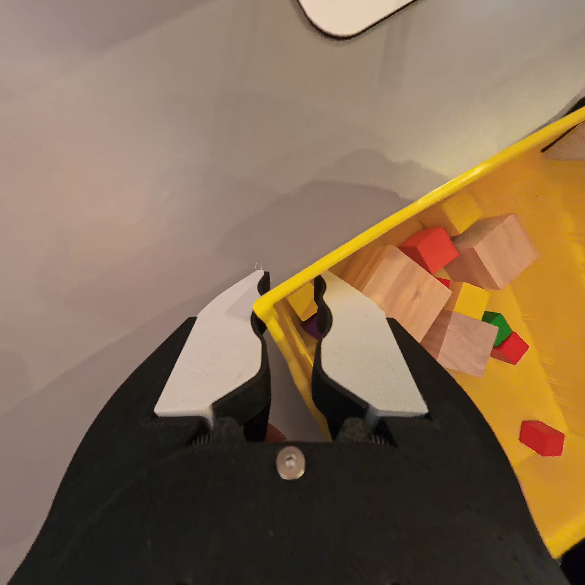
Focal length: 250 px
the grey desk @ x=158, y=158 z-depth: 169 millimetres
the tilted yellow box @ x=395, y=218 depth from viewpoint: 101 millimetres
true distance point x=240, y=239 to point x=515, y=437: 309 millimetres
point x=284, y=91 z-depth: 177 millimetres
